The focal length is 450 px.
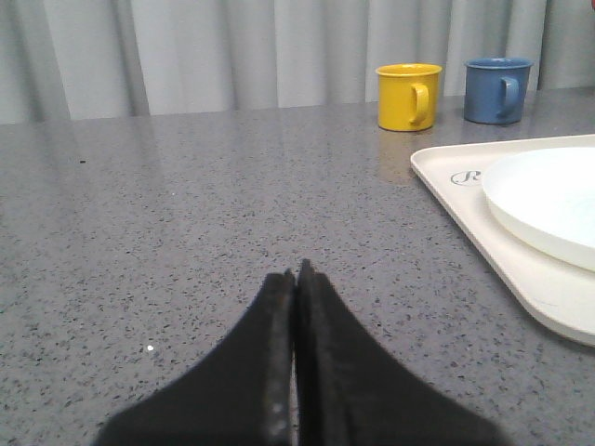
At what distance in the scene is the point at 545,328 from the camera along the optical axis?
22.3cm

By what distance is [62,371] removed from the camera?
21.6 centimetres

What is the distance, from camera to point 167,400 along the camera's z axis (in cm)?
6.3

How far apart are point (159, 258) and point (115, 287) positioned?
3.6 centimetres

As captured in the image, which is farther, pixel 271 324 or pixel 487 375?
pixel 487 375

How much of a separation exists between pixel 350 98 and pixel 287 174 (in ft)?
1.12

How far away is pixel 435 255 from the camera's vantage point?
0.29 meters

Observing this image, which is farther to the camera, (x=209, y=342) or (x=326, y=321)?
(x=209, y=342)

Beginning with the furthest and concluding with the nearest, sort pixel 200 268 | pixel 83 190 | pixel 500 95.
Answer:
pixel 500 95 → pixel 83 190 → pixel 200 268

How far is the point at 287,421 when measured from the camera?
0.06 m

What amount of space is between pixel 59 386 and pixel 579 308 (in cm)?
25.4

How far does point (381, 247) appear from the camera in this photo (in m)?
0.30

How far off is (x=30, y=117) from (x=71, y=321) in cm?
57.9

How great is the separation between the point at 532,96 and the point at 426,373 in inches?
24.37

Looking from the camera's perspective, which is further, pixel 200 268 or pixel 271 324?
pixel 200 268

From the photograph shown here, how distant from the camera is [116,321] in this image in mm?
249

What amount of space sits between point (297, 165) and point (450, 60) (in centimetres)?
38.9

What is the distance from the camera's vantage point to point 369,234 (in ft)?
1.05

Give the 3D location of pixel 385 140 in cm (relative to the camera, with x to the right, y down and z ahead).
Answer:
(10.1, -7.2, 53.0)

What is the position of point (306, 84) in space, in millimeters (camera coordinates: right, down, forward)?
(13, -185, 713)

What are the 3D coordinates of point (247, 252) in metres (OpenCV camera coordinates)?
(-0.034, 0.034, 0.308)

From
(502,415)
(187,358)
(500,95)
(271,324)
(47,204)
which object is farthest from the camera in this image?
(500,95)

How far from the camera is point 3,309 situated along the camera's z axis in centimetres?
26.4
